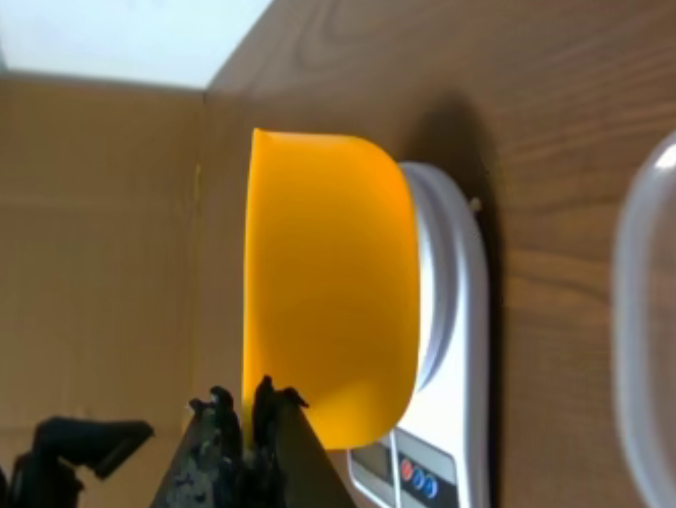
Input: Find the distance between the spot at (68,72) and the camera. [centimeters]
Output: 105.6
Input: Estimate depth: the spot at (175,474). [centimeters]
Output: 7.1
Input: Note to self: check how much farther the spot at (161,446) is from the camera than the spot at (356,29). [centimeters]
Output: 58.1
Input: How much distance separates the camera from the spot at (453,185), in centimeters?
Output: 38.6
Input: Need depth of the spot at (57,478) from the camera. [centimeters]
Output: 46.6
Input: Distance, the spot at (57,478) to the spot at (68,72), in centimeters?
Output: 80.0
